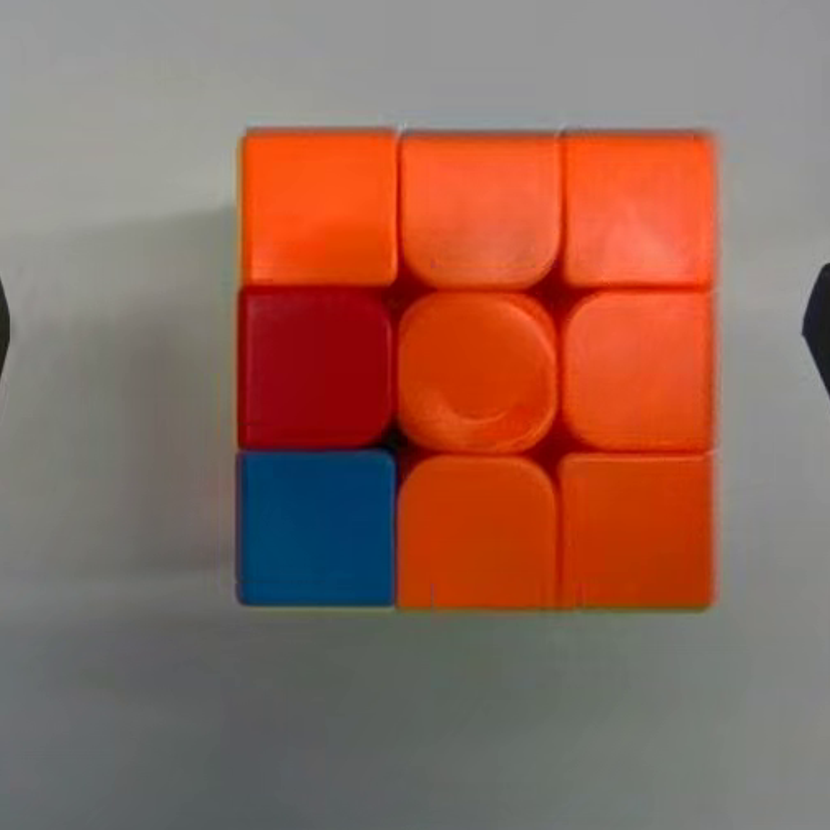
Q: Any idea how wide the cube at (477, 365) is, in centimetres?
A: 4.8
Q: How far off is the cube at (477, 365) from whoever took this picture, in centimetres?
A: 10.7
